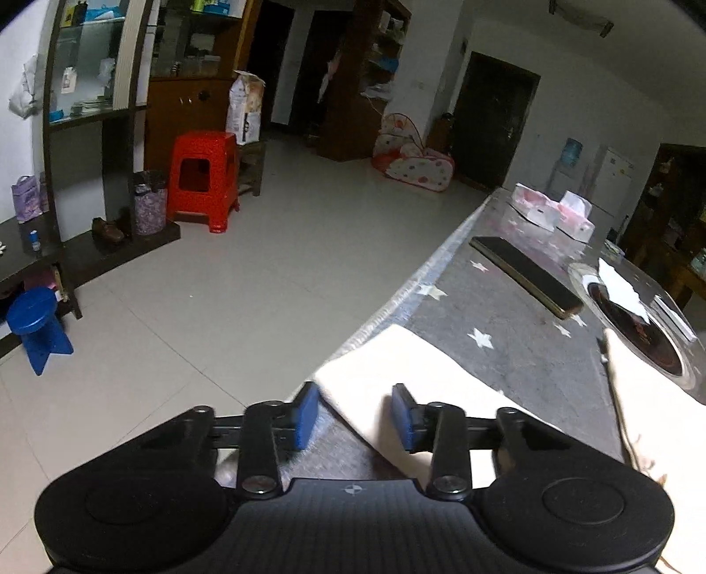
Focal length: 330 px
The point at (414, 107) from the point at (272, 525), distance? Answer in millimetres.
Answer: Around 4357 mm.
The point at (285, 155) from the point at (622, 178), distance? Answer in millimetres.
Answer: Around 4278 mm.
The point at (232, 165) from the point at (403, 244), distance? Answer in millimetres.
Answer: Around 1125 mm.
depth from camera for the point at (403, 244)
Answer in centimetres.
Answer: Around 199.6 cm.
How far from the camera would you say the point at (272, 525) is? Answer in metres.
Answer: Around 0.047 m.
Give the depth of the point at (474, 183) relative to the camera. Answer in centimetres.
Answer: Around 412.6 cm.
